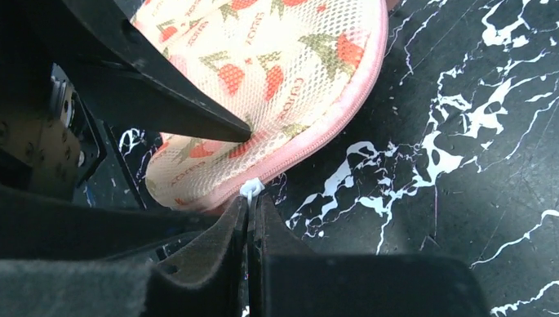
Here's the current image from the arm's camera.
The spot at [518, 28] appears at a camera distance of 21.3cm.
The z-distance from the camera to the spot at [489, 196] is 20.8cm.
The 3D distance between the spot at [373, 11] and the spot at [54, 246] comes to 15.2cm.
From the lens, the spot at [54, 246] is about 8.7cm away.
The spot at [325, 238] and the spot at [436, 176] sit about 8.7cm from each other.
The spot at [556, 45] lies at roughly 20.2cm from the camera.
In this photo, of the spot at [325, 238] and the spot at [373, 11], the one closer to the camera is the spot at [373, 11].
